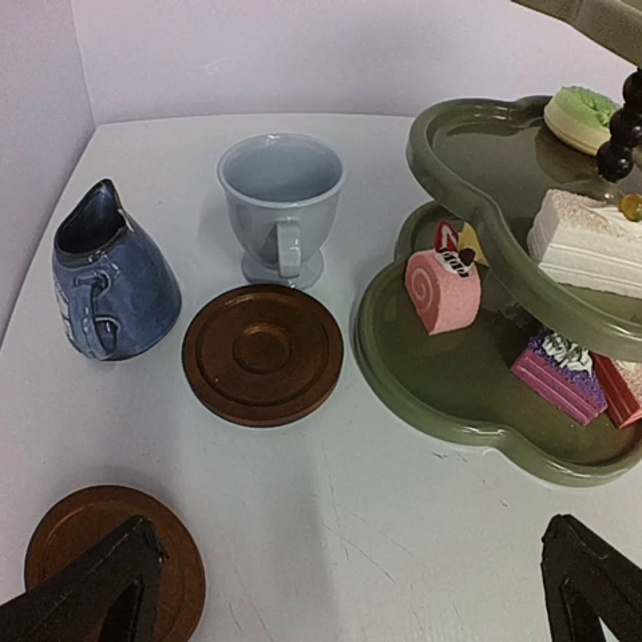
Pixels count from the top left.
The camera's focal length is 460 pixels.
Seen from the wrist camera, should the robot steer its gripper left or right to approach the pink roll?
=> Right
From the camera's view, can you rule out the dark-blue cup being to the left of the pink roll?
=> No
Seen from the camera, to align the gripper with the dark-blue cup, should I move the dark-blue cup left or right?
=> Right
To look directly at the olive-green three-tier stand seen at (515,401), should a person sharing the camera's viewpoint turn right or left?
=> Right
